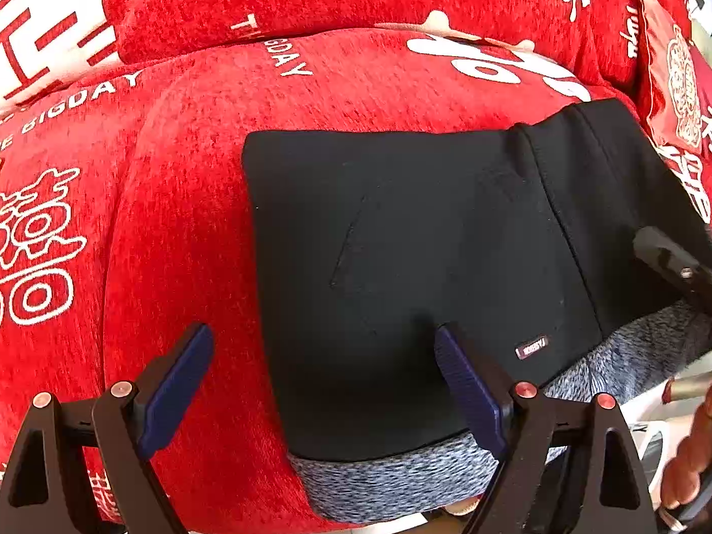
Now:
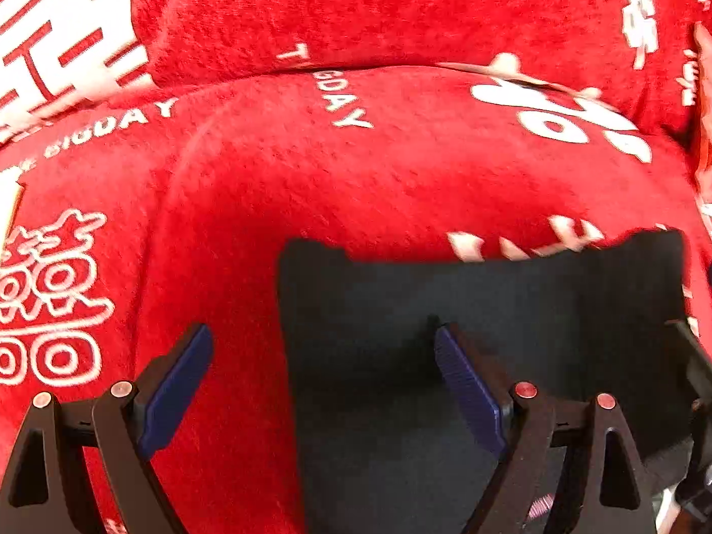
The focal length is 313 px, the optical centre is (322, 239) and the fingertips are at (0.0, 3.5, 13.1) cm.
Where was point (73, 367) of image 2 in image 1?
[47, 302]
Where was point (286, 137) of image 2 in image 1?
[239, 89]
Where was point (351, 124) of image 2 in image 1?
[295, 73]
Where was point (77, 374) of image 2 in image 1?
[51, 308]
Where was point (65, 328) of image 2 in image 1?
[42, 267]
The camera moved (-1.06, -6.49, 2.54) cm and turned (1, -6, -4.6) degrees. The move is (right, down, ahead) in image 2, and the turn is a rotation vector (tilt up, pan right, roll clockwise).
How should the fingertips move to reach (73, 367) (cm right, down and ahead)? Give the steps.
Match in image 1: (47, 302)
Lens distortion: too large to triangulate
Depth: about 17.7 cm
Right of the camera: about -20.3 cm
Down from the camera: about 10.4 cm
From the fingertips = (right, down, depth) - fingertips = (-20.3, 10.4, 17.7) - (0.0, 3.5, 13.1) = (-20.3, 6.9, 4.6) cm
Is that point where the fingertips would close? no
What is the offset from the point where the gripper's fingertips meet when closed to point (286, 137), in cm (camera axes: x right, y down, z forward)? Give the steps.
Match in image 1: (239, 89)
Lens distortion: too large to triangulate
Depth: about 27.8 cm
Right of the camera: about -3.4 cm
Down from the camera: about -9.5 cm
From the fingertips = (right, down, depth) - fingertips = (-3.4, -9.5, 27.8) - (0.0, 3.5, 13.1) = (-3.4, -13.0, 14.7) cm
Is that point where the fingertips would close? no
